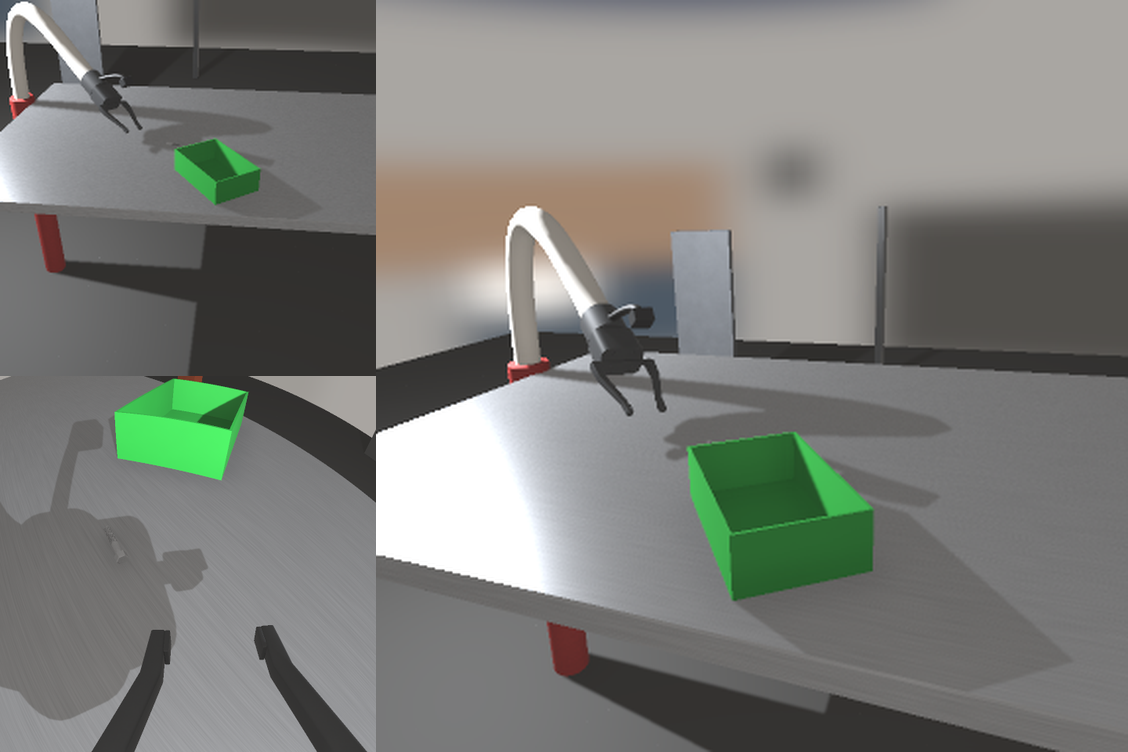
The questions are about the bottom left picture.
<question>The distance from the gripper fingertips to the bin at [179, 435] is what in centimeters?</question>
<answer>around 21.6 centimetres</answer>
